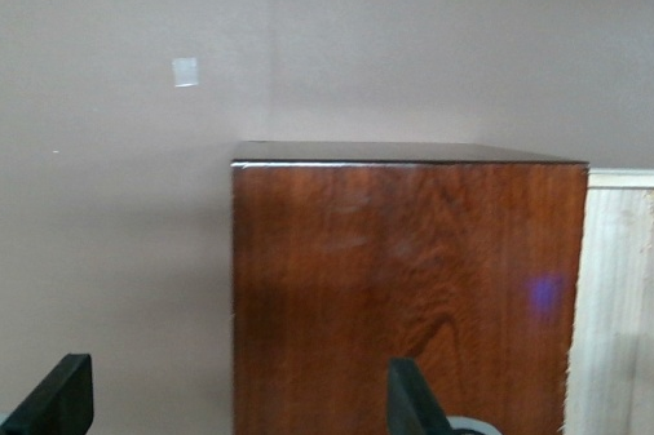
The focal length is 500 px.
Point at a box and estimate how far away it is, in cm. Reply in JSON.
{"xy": [400, 305], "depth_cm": 36.0}
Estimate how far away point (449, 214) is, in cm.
35.3
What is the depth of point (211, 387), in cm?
58.5
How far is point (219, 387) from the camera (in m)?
0.58
